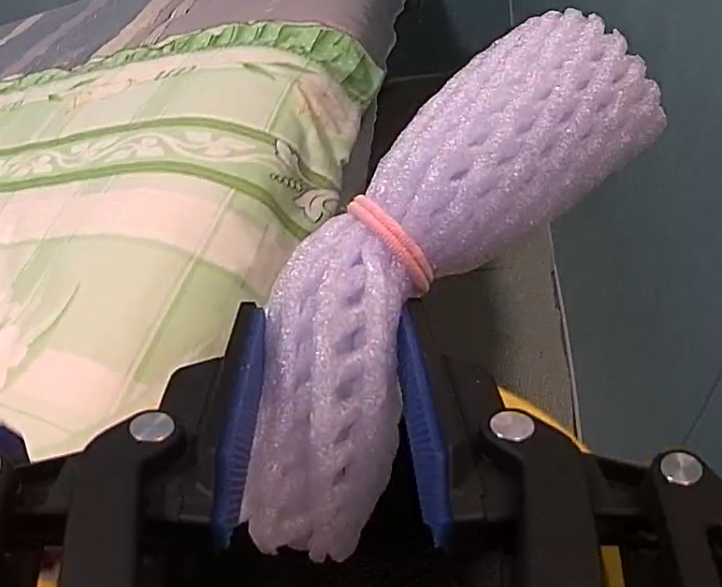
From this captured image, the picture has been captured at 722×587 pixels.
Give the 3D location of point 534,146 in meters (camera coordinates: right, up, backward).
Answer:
(0.037, 0.030, -0.114)

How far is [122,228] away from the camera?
1.481 feet

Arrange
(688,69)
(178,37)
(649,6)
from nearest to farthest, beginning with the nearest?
(688,69) → (649,6) → (178,37)

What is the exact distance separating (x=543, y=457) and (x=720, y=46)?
299 millimetres

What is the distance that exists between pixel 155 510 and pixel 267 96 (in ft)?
1.99

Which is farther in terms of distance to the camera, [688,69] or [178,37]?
[178,37]

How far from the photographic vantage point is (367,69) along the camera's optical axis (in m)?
0.84

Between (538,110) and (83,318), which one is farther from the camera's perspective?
(83,318)

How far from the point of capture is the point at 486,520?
0.07 m

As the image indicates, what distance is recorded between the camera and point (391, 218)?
119mm

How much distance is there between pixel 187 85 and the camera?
0.64 meters

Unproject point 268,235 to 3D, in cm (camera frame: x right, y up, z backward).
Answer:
(-8.0, 5.0, -49.6)

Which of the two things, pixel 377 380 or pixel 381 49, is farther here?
pixel 381 49

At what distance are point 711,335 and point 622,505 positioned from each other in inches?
12.35

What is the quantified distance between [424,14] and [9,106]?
48.01 inches

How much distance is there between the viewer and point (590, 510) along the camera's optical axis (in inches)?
2.75

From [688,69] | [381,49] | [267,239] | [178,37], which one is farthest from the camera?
[381,49]

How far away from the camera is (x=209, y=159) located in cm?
52.3

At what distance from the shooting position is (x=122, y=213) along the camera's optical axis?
46.9cm

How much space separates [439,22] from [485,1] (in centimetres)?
15.8

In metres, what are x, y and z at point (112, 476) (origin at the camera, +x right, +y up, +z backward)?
(-0.034, -0.027, -0.073)

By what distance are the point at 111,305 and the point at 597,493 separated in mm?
382

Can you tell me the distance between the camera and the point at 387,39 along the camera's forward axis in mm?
1049
